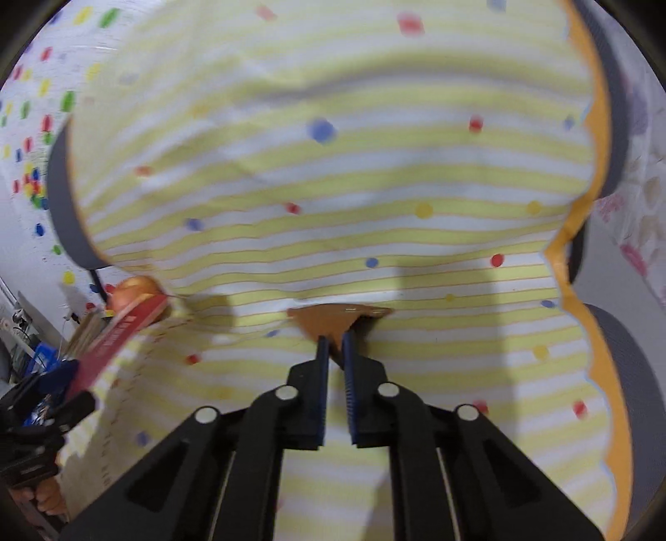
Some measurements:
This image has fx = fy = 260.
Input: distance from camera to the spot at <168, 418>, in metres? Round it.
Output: 0.16 metres
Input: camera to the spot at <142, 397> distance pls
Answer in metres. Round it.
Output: 0.18 metres
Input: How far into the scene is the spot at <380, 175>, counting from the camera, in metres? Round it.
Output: 0.16 metres
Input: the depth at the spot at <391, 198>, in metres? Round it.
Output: 0.17 metres
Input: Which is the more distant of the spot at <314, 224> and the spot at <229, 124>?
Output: the spot at <314, 224>
